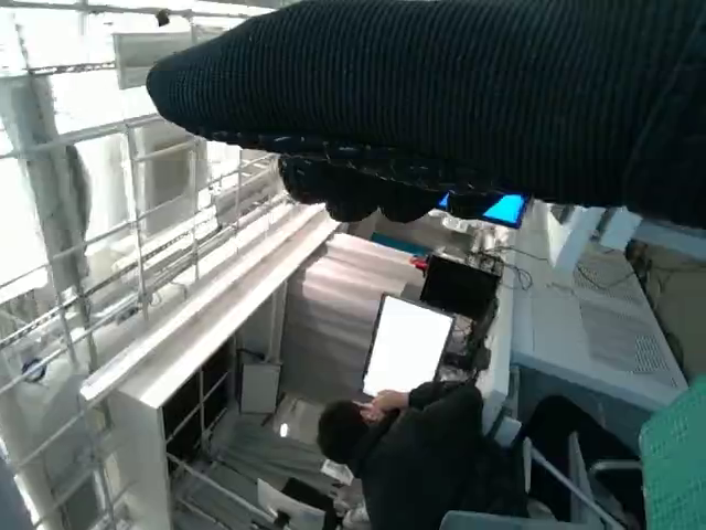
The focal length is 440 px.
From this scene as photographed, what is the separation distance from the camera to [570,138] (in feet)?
0.223

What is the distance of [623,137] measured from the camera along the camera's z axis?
0.213 ft

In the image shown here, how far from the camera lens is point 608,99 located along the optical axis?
64 millimetres

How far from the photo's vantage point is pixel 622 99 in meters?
0.063

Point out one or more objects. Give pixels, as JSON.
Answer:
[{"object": "seated person", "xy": [415, 441]}, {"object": "glove", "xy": [463, 99]}]
